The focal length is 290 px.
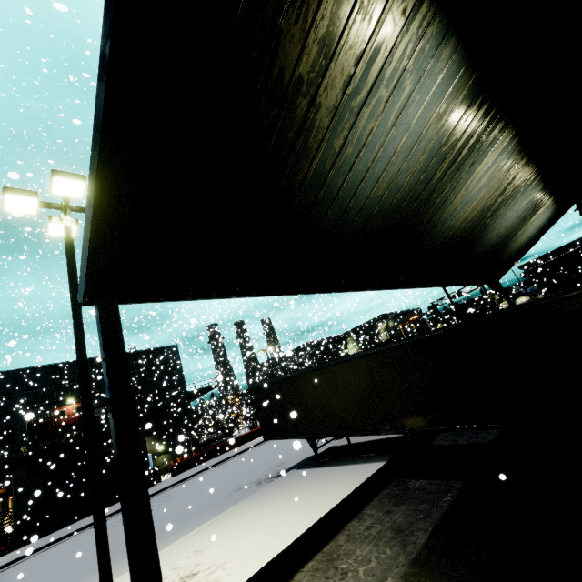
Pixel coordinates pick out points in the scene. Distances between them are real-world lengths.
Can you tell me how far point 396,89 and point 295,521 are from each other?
10.2 meters

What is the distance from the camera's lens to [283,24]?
330cm

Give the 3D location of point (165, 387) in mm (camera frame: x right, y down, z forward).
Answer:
(-16393, 12605, 37875)

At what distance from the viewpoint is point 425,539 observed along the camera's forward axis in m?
6.30

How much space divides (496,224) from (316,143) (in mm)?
10970

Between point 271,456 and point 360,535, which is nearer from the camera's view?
point 360,535

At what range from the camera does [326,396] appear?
464 inches

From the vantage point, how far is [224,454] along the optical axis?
3022 centimetres

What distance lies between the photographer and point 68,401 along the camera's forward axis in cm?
3127

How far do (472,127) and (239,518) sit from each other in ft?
42.9

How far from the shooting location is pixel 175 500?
17.9 meters

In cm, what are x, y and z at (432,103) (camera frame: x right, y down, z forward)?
(263, -350, 542)

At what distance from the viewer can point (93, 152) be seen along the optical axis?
3.23 metres

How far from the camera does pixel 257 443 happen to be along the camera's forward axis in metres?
28.8

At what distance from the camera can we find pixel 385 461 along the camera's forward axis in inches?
391

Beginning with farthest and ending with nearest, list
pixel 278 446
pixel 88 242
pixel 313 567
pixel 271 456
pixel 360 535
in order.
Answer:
1. pixel 278 446
2. pixel 271 456
3. pixel 360 535
4. pixel 313 567
5. pixel 88 242

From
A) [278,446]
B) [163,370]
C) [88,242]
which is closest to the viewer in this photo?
[88,242]

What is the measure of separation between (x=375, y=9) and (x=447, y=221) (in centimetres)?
688

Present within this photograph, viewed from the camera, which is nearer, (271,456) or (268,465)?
(268,465)

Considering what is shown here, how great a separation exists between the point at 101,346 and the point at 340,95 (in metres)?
4.94

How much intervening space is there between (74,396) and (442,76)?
4074 cm

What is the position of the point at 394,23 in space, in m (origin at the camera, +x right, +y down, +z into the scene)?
(1.42, -3.69, 4.01)

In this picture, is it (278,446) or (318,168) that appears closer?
(318,168)
